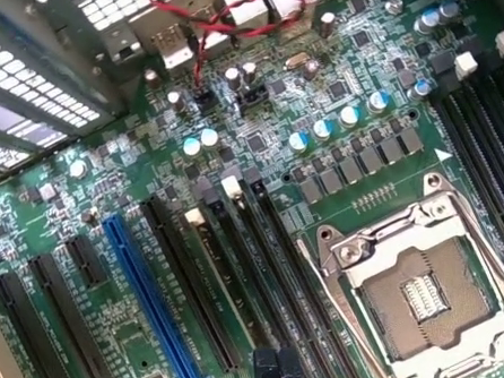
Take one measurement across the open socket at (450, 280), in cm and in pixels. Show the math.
Actual size ≈ 6.8 cm
Endpoints: (370, 332), (497, 250)
Size in the image = sqrt((497 - 370)^2 + (332 - 250)^2) = 151 px
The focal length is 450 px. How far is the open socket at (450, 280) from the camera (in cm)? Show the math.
Distance from the camera = focal length * actual size / size in the image = 450 * 6.8 / 151 = 20.3 cm
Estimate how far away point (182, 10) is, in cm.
18.7
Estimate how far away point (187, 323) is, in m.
0.21
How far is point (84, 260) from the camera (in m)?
0.21
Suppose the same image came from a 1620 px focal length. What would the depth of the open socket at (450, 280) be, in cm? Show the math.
Distance from the camera = focal length * actual size / size in the image = 1620 * 6.8 / 151 = 73.0 cm
